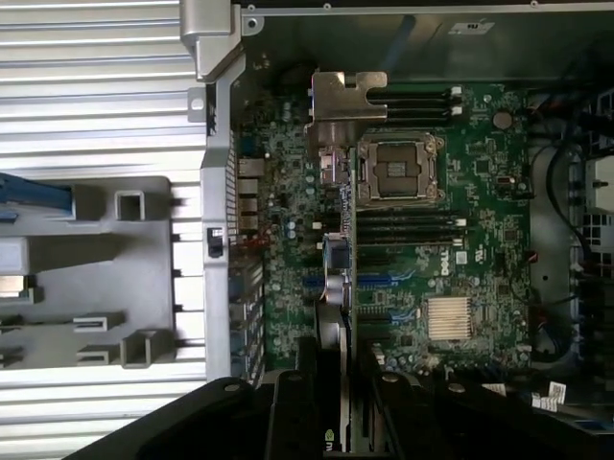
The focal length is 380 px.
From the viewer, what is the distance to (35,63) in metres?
0.417

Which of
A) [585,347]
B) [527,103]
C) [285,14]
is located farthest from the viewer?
[527,103]

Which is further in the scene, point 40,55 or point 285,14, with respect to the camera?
point 40,55

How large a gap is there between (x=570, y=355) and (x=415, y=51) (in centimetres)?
34.9

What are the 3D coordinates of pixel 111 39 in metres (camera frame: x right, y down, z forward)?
(-0.217, -0.216, 0.416)

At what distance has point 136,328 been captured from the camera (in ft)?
1.366

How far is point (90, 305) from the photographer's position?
414 mm

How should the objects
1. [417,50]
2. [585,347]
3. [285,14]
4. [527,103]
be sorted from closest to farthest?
[285,14]
[417,50]
[585,347]
[527,103]

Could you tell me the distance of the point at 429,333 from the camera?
399 mm

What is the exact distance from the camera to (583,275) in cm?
39.9

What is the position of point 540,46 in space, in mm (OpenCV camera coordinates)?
(198, -160, 319)

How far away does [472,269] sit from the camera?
0.402 meters

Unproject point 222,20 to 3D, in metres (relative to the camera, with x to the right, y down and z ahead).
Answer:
(-0.056, -0.140, 0.247)

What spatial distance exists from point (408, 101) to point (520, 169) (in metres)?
0.140

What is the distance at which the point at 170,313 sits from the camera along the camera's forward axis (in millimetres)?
417

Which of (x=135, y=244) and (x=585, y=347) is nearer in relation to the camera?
(x=585, y=347)

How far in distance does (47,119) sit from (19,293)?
0.635 ft

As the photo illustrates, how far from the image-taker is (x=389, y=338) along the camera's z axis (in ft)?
1.308

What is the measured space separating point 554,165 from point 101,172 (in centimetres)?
48.6

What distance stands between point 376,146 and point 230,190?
0.577ft

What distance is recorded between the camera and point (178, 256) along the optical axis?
0.420 meters

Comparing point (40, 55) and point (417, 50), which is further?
point (40, 55)

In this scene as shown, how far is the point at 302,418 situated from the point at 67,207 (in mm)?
375
